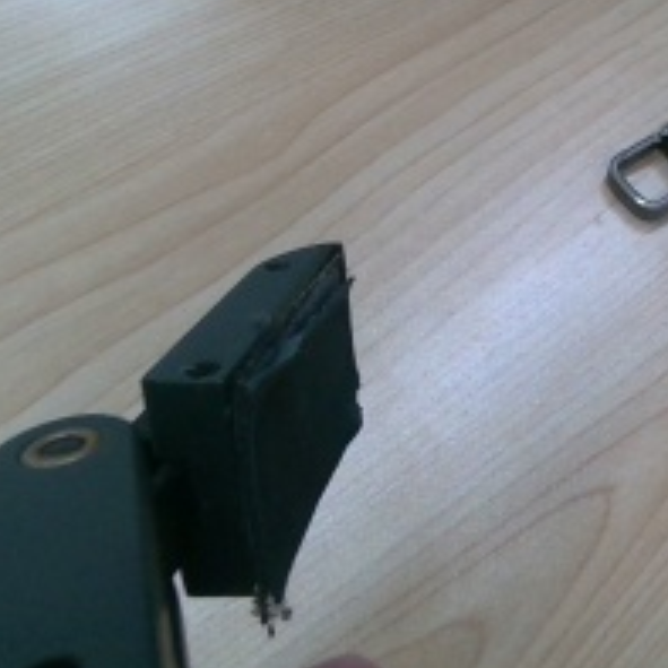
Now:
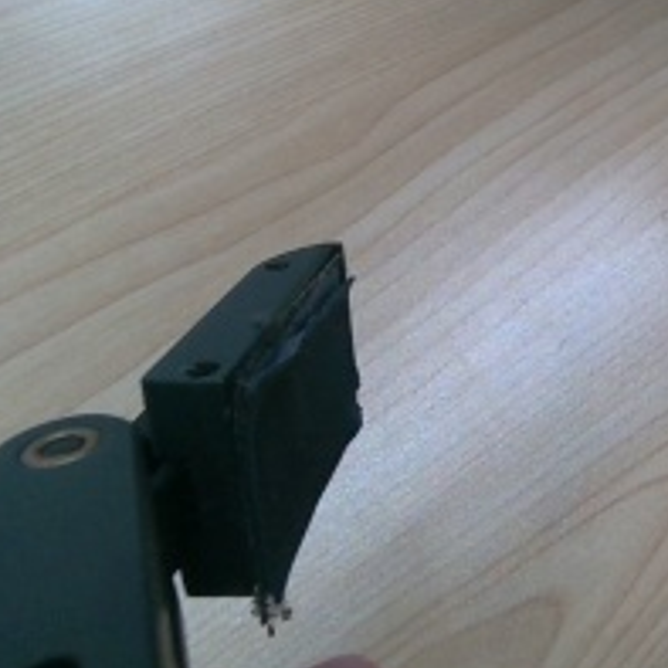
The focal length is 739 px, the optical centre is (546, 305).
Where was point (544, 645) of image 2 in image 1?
out of view
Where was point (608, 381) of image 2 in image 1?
[537, 393]
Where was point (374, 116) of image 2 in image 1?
[298, 126]
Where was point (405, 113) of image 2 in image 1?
[330, 122]
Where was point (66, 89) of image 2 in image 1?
out of view
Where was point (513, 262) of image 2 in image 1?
[440, 273]
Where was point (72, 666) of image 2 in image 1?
on the gripper
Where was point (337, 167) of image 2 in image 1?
[258, 180]
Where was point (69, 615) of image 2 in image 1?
on the gripper
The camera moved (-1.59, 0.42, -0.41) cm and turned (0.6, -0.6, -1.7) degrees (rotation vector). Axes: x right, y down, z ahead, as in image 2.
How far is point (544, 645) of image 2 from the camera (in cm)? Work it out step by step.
In image 1: out of view, so can't triangulate
Depth by eye: about 14.9 cm
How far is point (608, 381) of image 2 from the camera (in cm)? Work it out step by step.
In image 1: (537, 393)
Lens distortion: small
Corrected for the turn = (537, 393) rotated by (-0.6, 0.6, 1.7) degrees = (542, 401)
Parallax in x = 542 - 608 = -66 px
Pixels from centre = 542 - 546 = -4 px
Depth = (focal length * move right - pixels from centre * move ahead) / parallax = (739 * (-1.59) - (-4) * (-0.41)) / (-66) = (-1175.01 - 1.64) / (-66) = -1176.65 / (-66) = 17.8 cm
